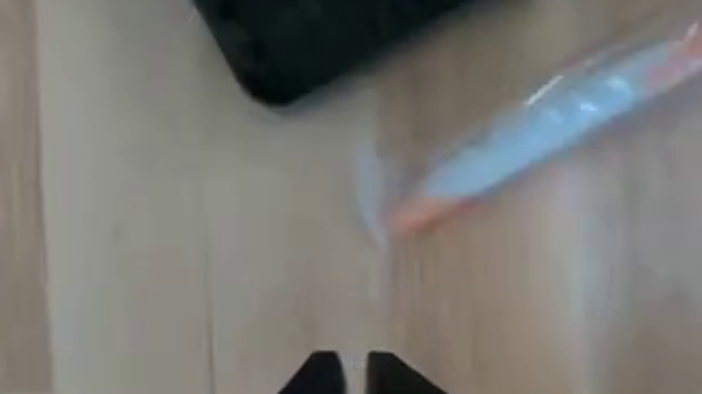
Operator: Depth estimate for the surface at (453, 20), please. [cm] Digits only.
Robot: 17.2
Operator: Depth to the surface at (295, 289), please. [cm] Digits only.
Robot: 16.8
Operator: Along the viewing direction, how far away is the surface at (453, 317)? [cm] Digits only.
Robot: 16.4
